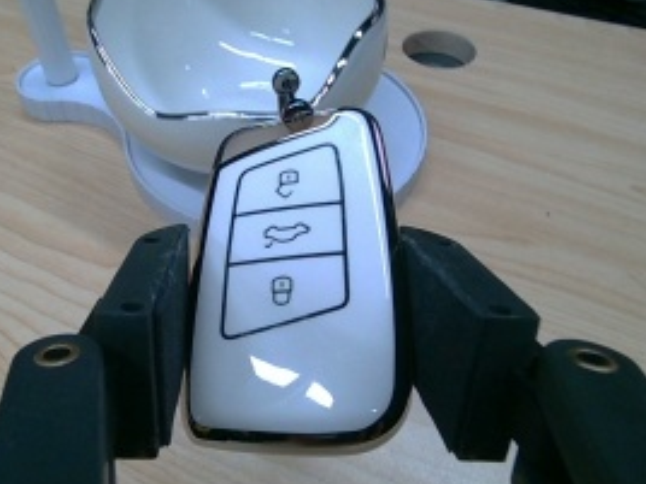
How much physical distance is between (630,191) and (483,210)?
81 millimetres

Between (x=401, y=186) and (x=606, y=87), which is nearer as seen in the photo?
(x=401, y=186)

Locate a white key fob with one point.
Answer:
[295, 280]

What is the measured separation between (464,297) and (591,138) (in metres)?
0.28

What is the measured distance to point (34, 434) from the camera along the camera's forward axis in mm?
52

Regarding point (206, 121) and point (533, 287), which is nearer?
point (206, 121)

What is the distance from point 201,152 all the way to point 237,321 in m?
0.14

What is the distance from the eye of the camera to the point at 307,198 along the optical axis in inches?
4.11

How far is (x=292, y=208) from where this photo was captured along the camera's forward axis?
0.10 metres

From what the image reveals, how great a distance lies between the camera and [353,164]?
0.357 feet

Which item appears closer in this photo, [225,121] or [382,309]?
[382,309]

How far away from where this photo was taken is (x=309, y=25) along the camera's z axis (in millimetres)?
279

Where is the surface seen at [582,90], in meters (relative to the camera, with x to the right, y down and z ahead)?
(0.161, -0.095, 0.355)

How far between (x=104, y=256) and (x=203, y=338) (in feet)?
0.58

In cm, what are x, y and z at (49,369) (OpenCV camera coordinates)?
(-3.5, 1.6, 6.2)

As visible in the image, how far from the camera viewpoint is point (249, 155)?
0.12 metres

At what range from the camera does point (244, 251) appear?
98 mm

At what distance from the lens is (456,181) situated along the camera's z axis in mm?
294
